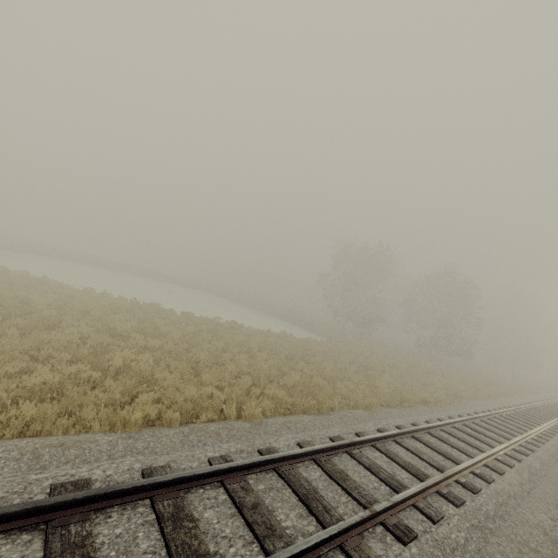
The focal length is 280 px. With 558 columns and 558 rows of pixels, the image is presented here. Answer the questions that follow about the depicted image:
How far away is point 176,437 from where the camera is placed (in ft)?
17.9

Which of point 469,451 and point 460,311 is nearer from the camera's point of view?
point 469,451

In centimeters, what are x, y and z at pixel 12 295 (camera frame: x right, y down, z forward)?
(-1143, 69, 1198)

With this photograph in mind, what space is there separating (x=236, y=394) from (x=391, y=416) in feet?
19.3

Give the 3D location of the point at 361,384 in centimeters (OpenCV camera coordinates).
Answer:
(396, 509, 1340)

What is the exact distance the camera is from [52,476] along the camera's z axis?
146 inches

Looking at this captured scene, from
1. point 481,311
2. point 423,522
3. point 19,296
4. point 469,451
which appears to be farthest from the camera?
point 481,311

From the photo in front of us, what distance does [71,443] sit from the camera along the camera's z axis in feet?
14.9

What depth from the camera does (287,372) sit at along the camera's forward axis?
1264 centimetres

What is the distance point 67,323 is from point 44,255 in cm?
3017

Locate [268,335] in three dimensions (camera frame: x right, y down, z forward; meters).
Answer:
(-0.74, 4.13, 20.47)

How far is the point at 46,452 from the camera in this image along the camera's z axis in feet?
13.8

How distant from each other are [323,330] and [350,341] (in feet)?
14.9

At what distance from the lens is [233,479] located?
4.47m

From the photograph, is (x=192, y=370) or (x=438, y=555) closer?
(x=438, y=555)

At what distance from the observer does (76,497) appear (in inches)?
127

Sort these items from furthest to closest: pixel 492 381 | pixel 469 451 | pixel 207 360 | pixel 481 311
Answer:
pixel 481 311 > pixel 492 381 > pixel 207 360 > pixel 469 451

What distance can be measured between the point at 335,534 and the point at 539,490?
25.4 ft

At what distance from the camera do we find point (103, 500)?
11.3 feet

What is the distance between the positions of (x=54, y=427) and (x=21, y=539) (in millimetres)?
2666

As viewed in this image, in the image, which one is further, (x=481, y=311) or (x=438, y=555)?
(x=481, y=311)
